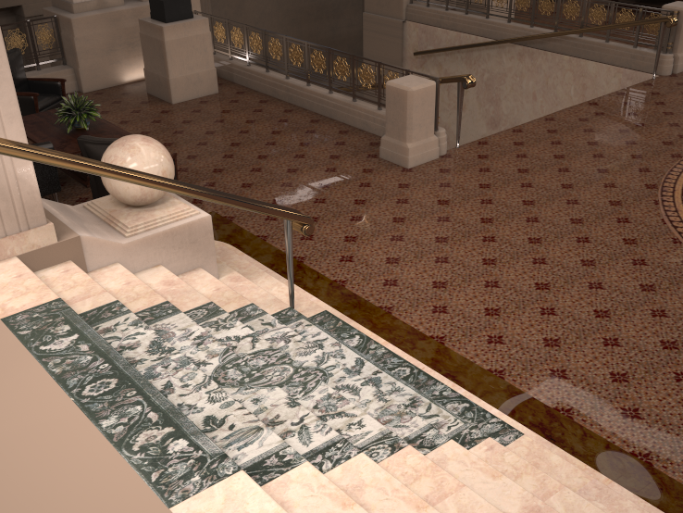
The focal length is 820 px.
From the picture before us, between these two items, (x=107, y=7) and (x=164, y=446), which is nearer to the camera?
(x=164, y=446)

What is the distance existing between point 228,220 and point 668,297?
150 inches

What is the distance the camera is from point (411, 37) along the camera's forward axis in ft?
47.8

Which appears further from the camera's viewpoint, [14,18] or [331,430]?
[14,18]

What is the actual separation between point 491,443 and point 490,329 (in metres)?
1.62

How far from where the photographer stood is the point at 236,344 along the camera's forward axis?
4.66 metres

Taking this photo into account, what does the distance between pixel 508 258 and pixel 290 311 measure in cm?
214

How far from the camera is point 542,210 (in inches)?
297

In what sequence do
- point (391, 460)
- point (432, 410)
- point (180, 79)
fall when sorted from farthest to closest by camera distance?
point (180, 79), point (432, 410), point (391, 460)

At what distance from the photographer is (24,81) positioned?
10068 mm

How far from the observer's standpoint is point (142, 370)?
4.02 meters

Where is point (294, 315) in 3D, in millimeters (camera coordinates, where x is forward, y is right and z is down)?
(5461, -314, 396)

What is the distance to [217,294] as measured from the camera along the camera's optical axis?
5443mm

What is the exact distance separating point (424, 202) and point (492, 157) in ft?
4.45

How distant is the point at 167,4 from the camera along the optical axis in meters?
10.4

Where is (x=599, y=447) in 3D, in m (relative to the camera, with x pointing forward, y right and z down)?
(4.67, 1.49, 1.10)

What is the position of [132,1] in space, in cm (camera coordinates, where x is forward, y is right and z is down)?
(1174, -293, -356)

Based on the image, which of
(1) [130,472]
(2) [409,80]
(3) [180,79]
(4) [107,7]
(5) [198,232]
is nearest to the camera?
(1) [130,472]

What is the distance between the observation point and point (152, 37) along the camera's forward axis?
34.7 feet

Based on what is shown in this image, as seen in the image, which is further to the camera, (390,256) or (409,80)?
(409,80)

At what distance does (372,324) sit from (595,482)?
2134mm

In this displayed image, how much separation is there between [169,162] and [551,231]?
11.1ft

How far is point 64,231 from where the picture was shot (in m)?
5.15
